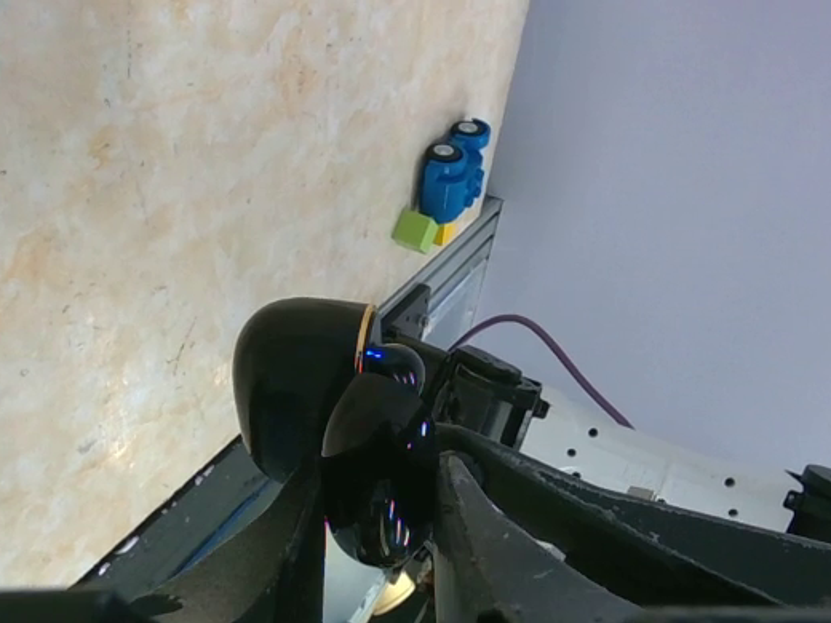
need width of the tiny black earbud located at (x=379, y=451)
[cm] Roughly is fine. Answer in JSON.
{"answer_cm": 2}

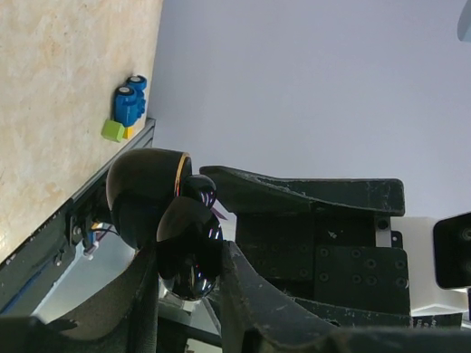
need width of the glossy black earbud located at (x=188, y=246)
[cm] Roughly is fine. Answer in JSON.
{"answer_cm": 2}

